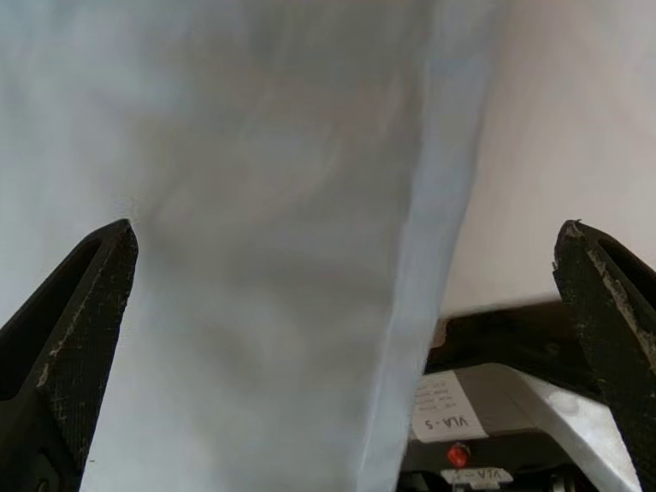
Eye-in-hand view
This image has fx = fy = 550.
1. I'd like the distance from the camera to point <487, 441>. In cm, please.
I'd estimate 65.7 centimetres.
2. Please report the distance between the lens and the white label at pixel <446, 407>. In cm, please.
Estimated at 66.6 centimetres.
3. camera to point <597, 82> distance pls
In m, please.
It's roughly 0.212 metres from the lens.
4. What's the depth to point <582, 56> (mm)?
I'd estimate 212 millimetres.
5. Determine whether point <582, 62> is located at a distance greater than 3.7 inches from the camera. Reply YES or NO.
YES.
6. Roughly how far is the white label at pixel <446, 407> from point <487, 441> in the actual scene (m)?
Around 0.061 metres.
